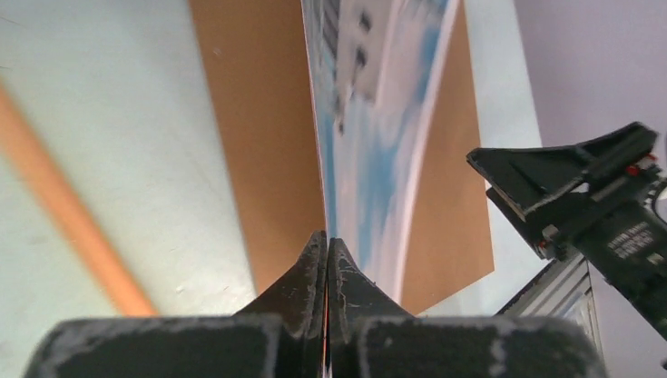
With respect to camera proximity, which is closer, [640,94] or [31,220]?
[31,220]

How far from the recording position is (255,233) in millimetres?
321

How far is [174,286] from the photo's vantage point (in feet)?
0.959

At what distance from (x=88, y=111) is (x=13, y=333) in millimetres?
149

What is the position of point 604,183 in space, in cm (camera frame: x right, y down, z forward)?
(20.1, -0.4, 28.6)

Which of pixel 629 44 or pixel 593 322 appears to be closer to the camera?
pixel 629 44

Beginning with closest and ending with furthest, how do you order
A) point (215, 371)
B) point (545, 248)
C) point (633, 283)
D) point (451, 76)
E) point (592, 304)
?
point (215, 371) < point (633, 283) < point (545, 248) < point (451, 76) < point (592, 304)

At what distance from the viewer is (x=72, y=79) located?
25.3 centimetres

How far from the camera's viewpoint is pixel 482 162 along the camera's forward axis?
1.084 ft

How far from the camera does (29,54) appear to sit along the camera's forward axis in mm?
241

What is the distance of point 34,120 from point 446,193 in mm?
375

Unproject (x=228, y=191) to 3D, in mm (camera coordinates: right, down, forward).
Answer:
(-84, 2, 311)

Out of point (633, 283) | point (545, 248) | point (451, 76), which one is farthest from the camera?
point (451, 76)

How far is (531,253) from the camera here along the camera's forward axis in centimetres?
53.9

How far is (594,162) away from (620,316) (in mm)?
489

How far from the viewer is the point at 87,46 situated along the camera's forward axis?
10.11 inches

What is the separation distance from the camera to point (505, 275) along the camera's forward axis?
1.677 feet

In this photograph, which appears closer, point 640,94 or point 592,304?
point 640,94

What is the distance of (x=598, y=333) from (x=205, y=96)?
0.727 m

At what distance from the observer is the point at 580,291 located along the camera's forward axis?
61.4cm

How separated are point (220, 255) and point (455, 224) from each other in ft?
0.887

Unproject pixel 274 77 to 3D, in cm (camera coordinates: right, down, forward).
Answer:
(-4.9, -9.1, 32.4)
